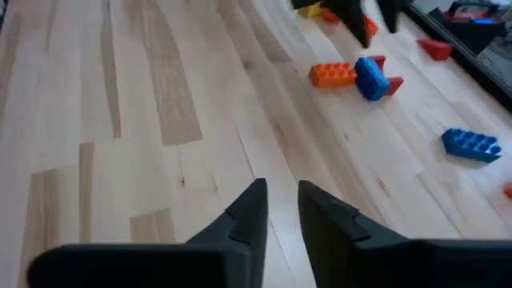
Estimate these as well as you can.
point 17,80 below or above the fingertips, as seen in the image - Above
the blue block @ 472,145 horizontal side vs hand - Right
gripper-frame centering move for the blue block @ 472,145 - 270 mm right / 66 mm down
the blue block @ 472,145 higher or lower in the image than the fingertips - Higher
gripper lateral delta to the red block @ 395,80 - 190 mm right
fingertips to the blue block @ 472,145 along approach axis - 224 mm
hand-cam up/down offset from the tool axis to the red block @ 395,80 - 8 mm up
